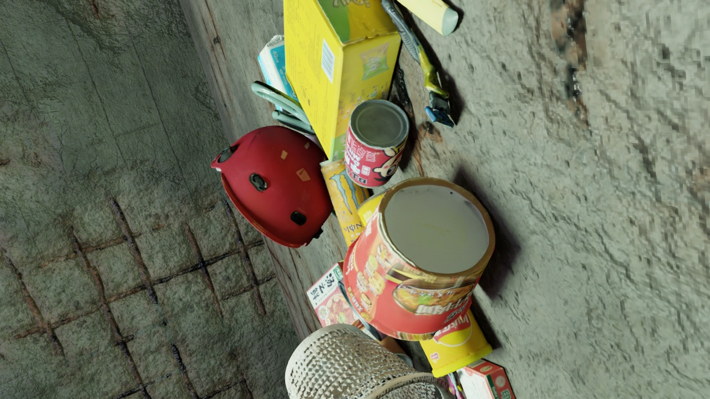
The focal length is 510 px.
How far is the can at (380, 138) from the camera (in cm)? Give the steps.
Opposite edges: (375, 99), (375, 187)
Actual size across the view ~ 10.2 cm
Size in the image = 187 - 99 = 88 px
Distance = focal length * actual size / size in the image = 510 * 10.2 / 88 = 59.1 cm
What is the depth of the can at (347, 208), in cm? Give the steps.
Opposite edges: (323, 161), (349, 245)
Actual size across the view ~ 13.3 cm
Size in the image = sqrt((349 - 323)**2 + (245 - 161)**2) = 88 px
Distance = focal length * actual size / size in the image = 510 * 13.3 / 88 = 77.1 cm
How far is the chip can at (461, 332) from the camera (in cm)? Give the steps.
Opposite edges: (382, 193), (464, 366)
Actual size across the view ~ 22.2 cm
Size in the image = sqrt((464 - 382)**2 + (366 - 193)**2) = 191 px
Distance = focal length * actual size / size in the image = 510 * 22.2 / 191 = 59.3 cm
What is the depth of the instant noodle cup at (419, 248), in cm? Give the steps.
Opposite edges: (466, 190), (376, 330)
Actual size across the view ~ 16.1 cm
Size in the image = sqrt((466 - 376)**2 + (330 - 190)**2) = 166 px
Distance = focal length * actual size / size in the image = 510 * 16.1 / 166 = 49.5 cm
